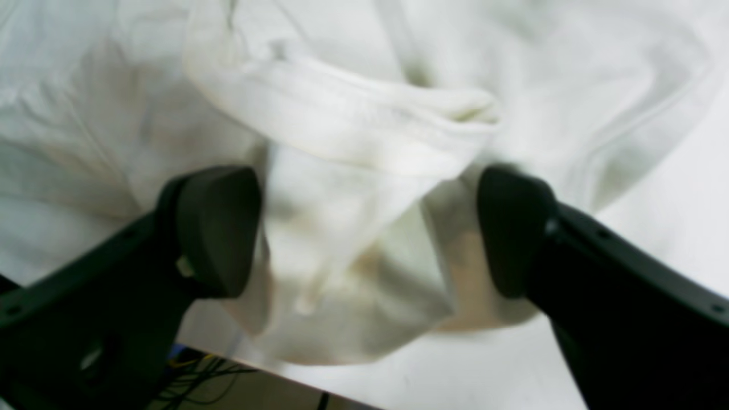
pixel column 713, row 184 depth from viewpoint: 11.7 cm
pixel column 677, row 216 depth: 12.1 cm
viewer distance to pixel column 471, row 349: 14.3 cm
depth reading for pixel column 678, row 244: 12.2 cm
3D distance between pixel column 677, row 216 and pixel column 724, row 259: 2.4 cm
